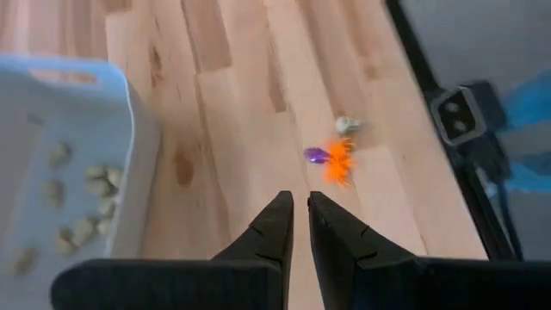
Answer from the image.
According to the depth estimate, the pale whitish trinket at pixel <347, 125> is 26.6cm from the camera.
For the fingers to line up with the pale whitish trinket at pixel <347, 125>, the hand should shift 5.6cm right.
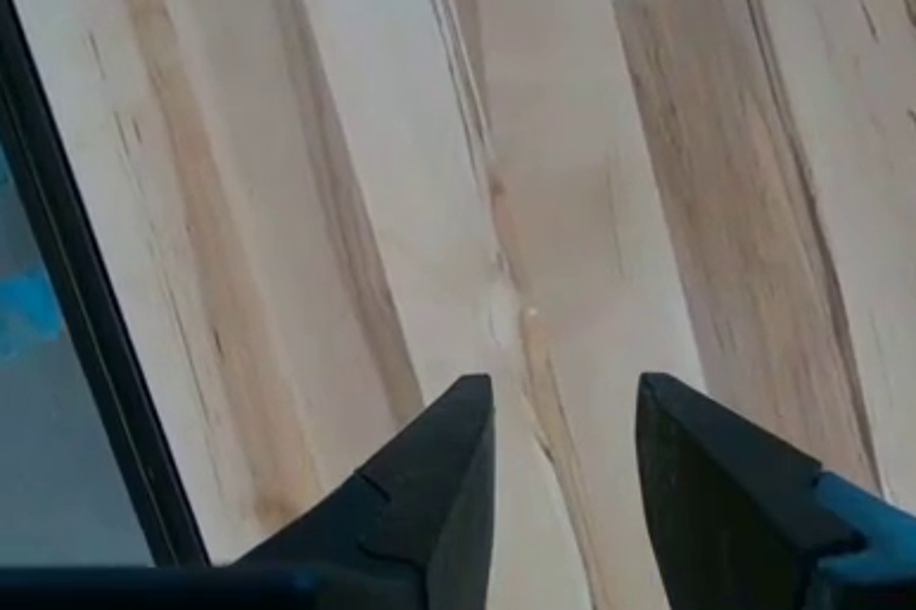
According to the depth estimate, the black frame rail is 26.3cm from the camera.
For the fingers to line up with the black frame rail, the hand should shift 15.2cm left.
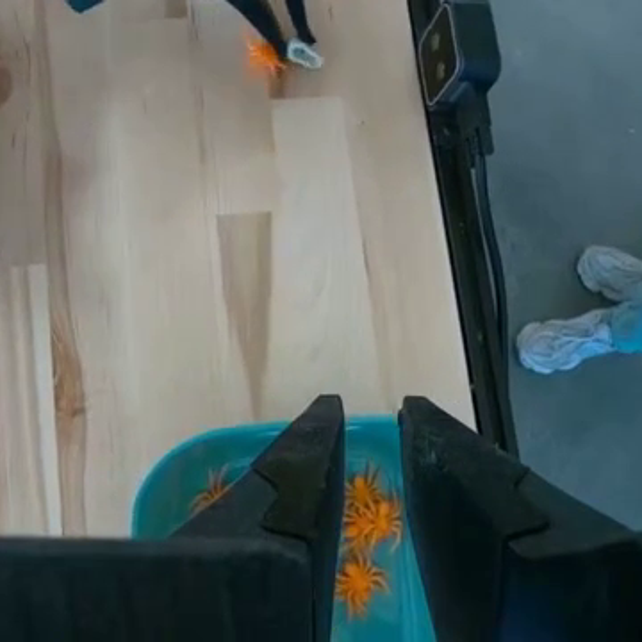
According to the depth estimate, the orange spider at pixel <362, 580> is 29.8cm from the camera.
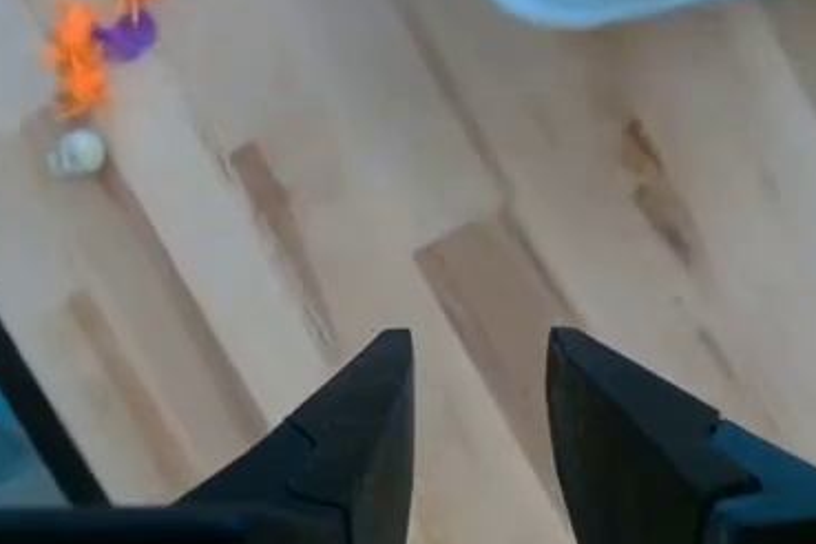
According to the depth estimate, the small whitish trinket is 26.8cm from the camera.
